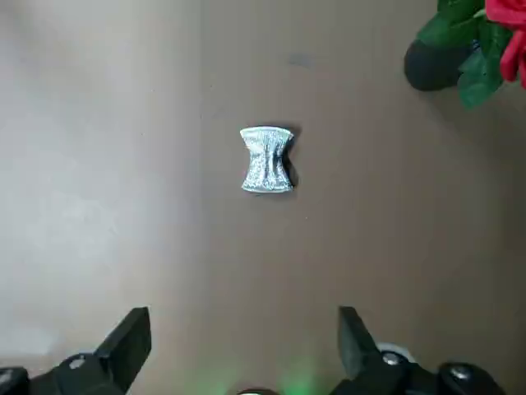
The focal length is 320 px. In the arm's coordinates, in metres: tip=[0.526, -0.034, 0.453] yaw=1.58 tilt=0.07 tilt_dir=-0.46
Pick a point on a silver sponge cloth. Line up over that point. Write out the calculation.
Silver sponge cloth: at (265, 141)
Going straight down, the gripper lands at: (267, 186)
Error right in the picture ≈ -0.002 m
Error up in the picture ≈ 0.081 m
Picture right, in the arm's axes = (cos(yaw), sin(yaw)) = (cos(1.58), sin(1.58)) = (-0.009, 1.000)
Picture up, in the arm's axes = (-sin(yaw), cos(yaw)) = (-1.000, -0.009)
Move = error right · picture right + error up · picture up = -0.002 · (-0.009, 1.000) + 0.081 · (-1.000, -0.009) = (-0.081, -0.003) m
New position = tip + move = (0.526, -0.034) + (-0.081, -0.003) = (0.445, -0.037) m
Length of the move = √((-0.081)² + (-0.003)²) = 0.081 m
Lined up before moving (within 0.02 m)? 0.081 ≥ 0.02, so no
